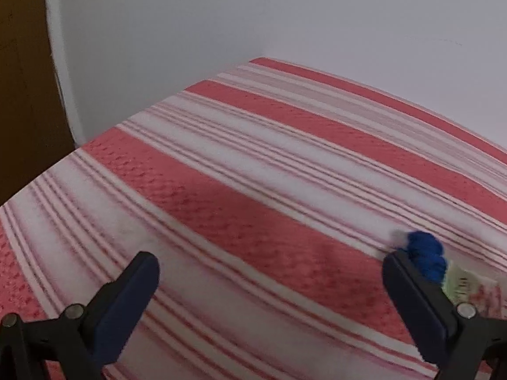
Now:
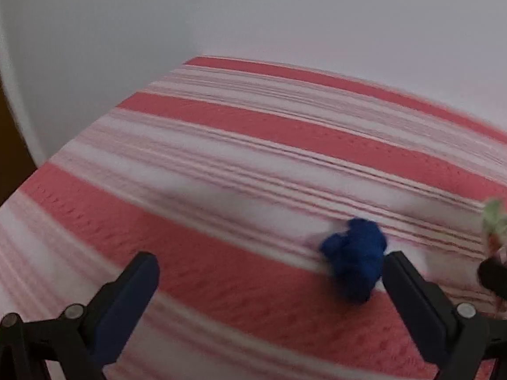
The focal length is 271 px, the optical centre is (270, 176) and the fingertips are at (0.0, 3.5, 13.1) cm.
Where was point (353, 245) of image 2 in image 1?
[417, 251]
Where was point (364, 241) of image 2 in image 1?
[426, 250]
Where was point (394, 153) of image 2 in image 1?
[437, 171]
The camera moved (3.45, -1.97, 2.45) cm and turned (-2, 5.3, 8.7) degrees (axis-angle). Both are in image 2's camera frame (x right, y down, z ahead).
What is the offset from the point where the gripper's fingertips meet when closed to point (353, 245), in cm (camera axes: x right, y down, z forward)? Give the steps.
Match in image 1: (417, 251)
Lens distortion: large, but it mostly cancels out here
Without the rotation = (417, 251) rotated by (2, -5.3, -8.7) degrees = (393, 218)
Parallax in x = 393 - 353 = 40 px
Pixels from centre = 393 - 270 = 123 px
Depth = (focal length · move right - pixels from centre · move ahead) / parallax = (271 · 3.45 - 123 · 2.45) / 40 = (934.95 - 301.35) / 40 = 633.6 / 40 = 15.8 cm
Right of the camera ≈ 5.1 cm
Down from the camera ≈ 4.2 cm
From the fingertips = (right, down, depth) - fingertips = (5.1, 4.2, 15.8) - (0.0, 3.5, 13.1) = (5.1, 0.7, 2.7) cm
Would closing now pinch that exact spot? no
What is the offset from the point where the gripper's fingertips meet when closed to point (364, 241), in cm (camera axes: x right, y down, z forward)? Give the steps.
Match in image 1: (426, 250)
Lens distortion: large, but it mostly cancels out here
Without the rotation = (426, 250) rotated by (2, -5.3, -8.7) degrees = (401, 215)
Parallax in x = 401 - 364 = 37 px
Pixels from centre = 401 - 270 = 131 px
Depth = (focal length · move right - pixels from centre · move ahead) / parallax = (271 · 3.45 - 131 · 2.45) / 37 = (934.95 - 320.95) / 37 = 614 / 37 = 16.6 cm
Right of the camera ≈ 6.2 cm
Down from the camera ≈ 4.2 cm
From the fingertips = (right, down, depth) - fingertips = (6.2, 4.2, 16.6) - (0.0, 3.5, 13.1) = (6.2, 0.7, 3.5) cm
Would closing now pinch that exact spot? no
